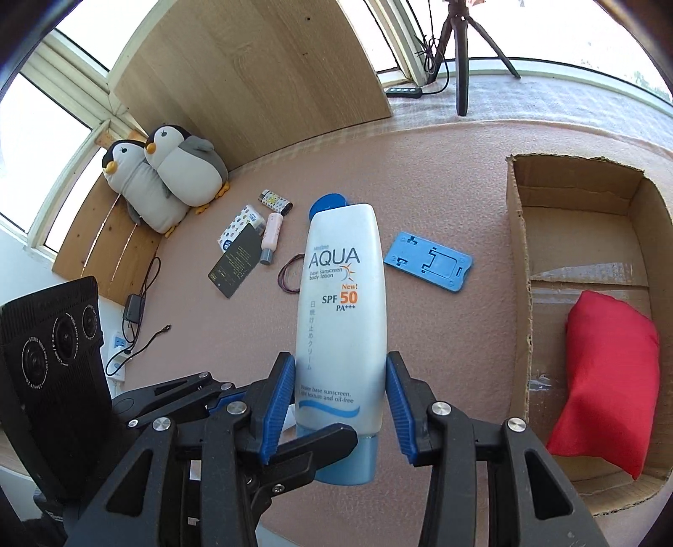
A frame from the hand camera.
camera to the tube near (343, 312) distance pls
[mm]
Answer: 113 mm
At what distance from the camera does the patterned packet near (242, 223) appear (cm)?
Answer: 34.0 cm
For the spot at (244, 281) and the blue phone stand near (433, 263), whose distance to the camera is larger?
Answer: the spot at (244, 281)
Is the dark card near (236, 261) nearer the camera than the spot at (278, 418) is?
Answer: no
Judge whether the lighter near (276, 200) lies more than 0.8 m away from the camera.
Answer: no
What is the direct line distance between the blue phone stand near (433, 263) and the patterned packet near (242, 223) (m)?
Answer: 0.261 m
